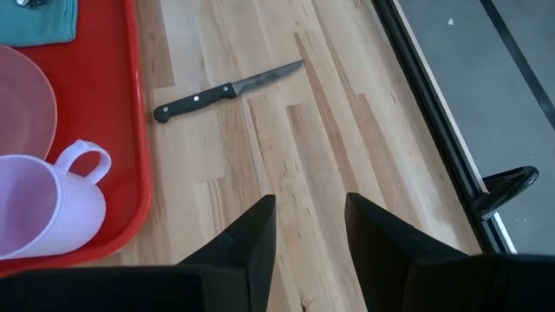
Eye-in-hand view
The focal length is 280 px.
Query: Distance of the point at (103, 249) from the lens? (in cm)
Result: 28.6
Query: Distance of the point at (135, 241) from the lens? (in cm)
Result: 31.1
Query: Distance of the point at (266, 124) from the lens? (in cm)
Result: 36.7
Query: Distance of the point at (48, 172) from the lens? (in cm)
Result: 24.1
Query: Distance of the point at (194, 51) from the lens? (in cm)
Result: 39.2
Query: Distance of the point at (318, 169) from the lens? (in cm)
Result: 35.4
